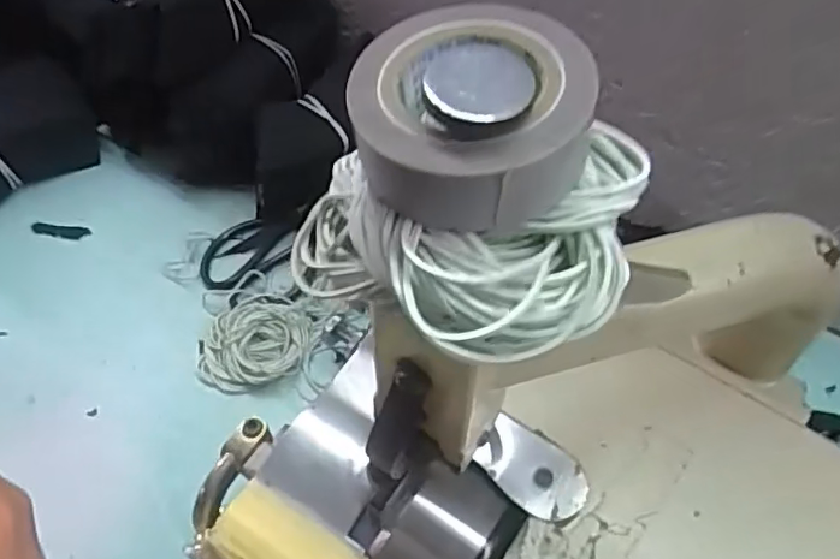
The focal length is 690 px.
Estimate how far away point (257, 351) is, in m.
0.51
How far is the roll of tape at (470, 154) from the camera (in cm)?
15.9
